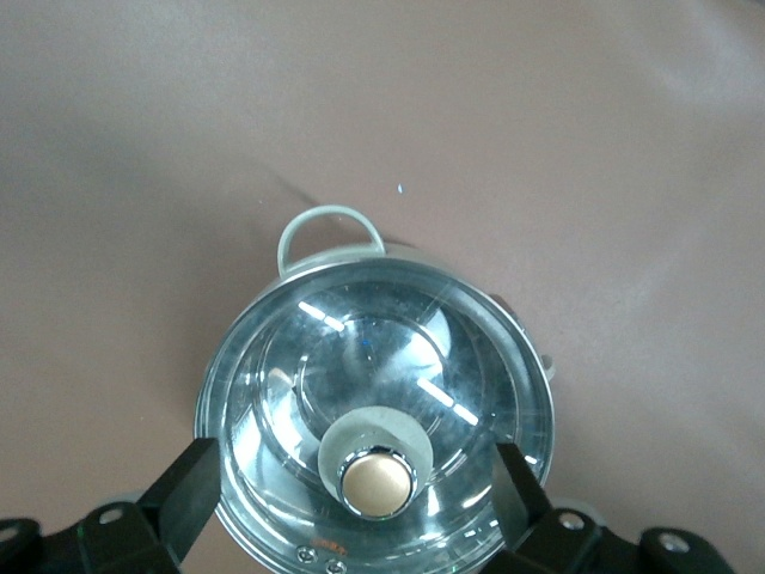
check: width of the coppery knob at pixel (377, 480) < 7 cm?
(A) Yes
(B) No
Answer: (A) Yes
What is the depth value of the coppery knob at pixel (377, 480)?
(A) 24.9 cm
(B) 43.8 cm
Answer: (A) 24.9 cm
